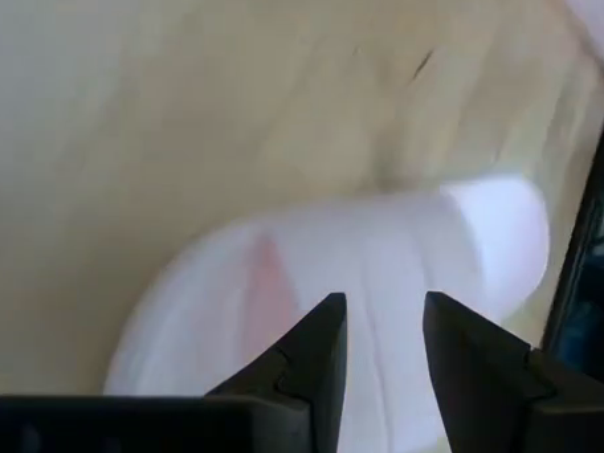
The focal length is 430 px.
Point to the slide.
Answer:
[345, 284]

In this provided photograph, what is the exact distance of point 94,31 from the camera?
0.419 ft

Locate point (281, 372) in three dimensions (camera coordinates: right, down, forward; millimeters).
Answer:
(-3, 22, 64)

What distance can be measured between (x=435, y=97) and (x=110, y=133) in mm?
166

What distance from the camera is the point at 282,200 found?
6.65 inches

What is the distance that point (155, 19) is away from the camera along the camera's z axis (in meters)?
0.14

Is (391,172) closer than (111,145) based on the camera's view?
No

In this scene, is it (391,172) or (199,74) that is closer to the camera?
(199,74)

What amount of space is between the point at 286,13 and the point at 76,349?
13.7cm

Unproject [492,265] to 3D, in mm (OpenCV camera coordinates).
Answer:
(99, 20, 215)

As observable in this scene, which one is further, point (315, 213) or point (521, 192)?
point (521, 192)

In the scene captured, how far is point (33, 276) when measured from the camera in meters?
0.12

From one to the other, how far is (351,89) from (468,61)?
10.1cm

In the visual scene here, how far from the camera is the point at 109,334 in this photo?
0.13 meters

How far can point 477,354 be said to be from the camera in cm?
6.7

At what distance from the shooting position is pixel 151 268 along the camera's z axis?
0.14 meters

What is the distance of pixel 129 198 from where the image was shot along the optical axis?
13.4 cm

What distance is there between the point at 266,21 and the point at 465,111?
0.14 meters
